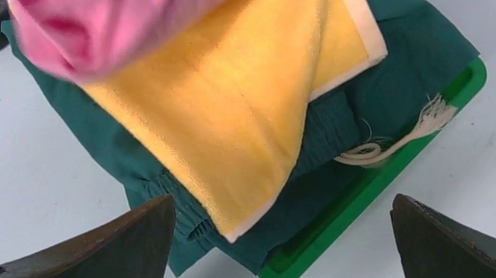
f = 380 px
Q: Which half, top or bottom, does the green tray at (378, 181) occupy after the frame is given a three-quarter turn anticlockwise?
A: bottom
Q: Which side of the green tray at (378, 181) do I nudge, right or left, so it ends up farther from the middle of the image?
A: left
